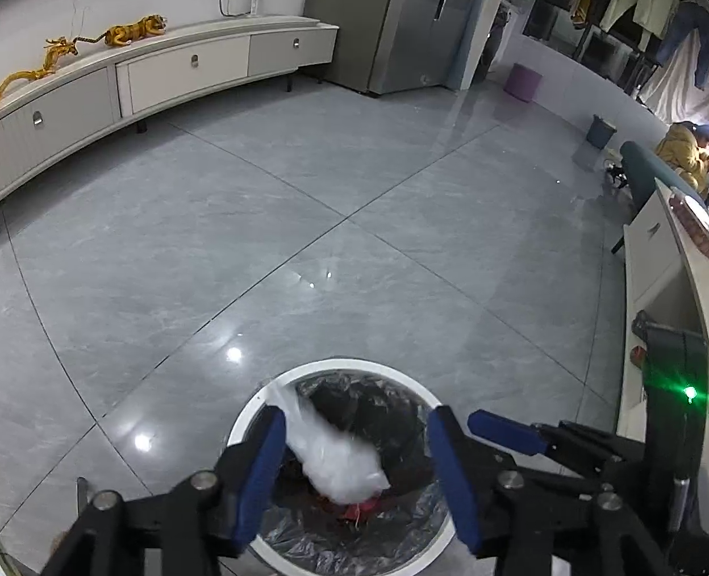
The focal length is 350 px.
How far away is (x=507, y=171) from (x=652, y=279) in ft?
2.92

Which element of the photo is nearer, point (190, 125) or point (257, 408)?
point (257, 408)

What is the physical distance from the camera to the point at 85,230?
0.78 m

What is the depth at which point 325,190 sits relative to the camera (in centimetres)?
104.9

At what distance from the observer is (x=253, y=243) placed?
2.773 ft

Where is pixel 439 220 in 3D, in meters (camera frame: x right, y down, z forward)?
(0.265, -0.216, 1.062)

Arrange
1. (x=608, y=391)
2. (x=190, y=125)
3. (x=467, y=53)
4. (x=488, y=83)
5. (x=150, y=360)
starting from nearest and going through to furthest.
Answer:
(x=150, y=360) → (x=608, y=391) → (x=190, y=125) → (x=467, y=53) → (x=488, y=83)

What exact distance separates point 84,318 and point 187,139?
83.0 cm

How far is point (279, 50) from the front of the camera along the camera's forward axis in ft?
4.44

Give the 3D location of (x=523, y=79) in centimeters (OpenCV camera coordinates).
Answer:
(163.7, -210.9, 270.4)

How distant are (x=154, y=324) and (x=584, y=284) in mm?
1299

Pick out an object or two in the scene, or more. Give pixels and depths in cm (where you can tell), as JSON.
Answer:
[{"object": "crumpled white plastic bag", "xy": [340, 462]}, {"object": "low TV cabinet", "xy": [135, 87], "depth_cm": 92.2}]

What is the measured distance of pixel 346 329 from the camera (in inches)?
28.66

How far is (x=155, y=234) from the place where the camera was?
81.0 cm

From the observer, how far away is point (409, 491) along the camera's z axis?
0.33 metres

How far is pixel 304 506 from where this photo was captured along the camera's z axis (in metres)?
0.32

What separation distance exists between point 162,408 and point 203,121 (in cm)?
121.5

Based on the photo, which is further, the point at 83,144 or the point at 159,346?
the point at 83,144
